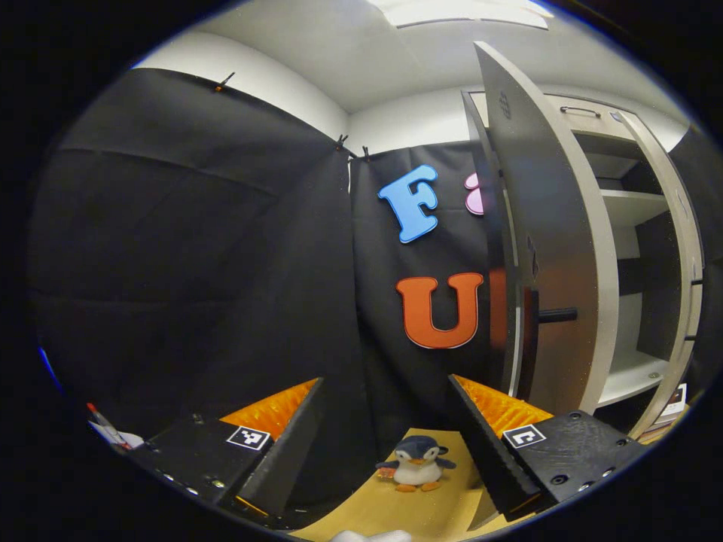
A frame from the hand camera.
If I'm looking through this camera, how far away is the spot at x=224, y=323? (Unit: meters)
That's 0.569 meters.

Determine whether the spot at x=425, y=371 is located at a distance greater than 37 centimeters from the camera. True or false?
true

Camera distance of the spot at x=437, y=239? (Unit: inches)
The depth is 37.4 inches.

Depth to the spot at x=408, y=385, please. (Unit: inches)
37.2 inches or so.

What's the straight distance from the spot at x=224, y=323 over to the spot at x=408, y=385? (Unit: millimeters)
805 millimeters or so.

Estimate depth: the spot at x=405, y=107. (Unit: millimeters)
The depth is 1559 millimeters.

